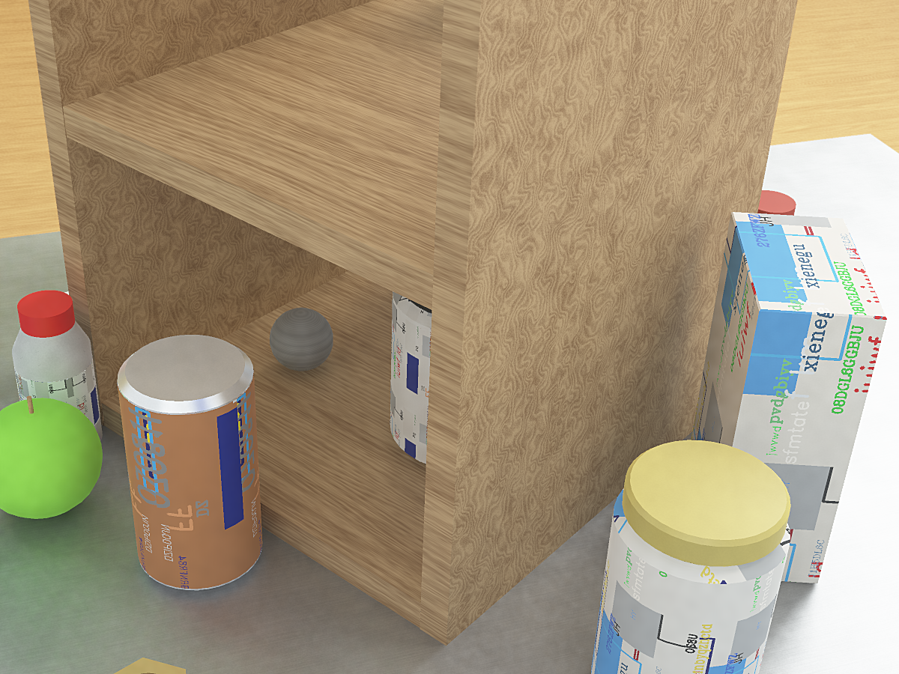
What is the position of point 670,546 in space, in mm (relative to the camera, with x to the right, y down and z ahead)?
(93, 88, 550)

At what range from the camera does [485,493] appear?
631mm

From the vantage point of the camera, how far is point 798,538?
0.691 m

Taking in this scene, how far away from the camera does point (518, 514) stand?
0.667 metres

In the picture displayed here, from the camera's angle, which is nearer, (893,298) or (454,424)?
(454,424)

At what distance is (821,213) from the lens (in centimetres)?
107.7

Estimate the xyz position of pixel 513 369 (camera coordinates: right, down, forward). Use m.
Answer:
(0.030, 0.015, 0.605)

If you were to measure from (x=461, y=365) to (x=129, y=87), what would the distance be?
27.3 cm

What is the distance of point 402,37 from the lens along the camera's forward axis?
0.792 m

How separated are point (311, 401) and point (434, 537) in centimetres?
19.6

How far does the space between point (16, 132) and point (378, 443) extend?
2.631m

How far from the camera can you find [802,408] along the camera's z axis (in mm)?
646

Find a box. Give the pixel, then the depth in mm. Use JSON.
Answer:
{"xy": [792, 364], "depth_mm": 632}

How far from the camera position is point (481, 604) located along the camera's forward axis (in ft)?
2.211

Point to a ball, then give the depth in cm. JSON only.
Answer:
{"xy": [301, 339], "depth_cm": 80.2}

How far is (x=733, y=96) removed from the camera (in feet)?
2.231

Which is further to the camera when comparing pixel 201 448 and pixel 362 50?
pixel 362 50

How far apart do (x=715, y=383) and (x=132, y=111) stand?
34.3 centimetres

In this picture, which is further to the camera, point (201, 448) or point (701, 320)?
point (701, 320)
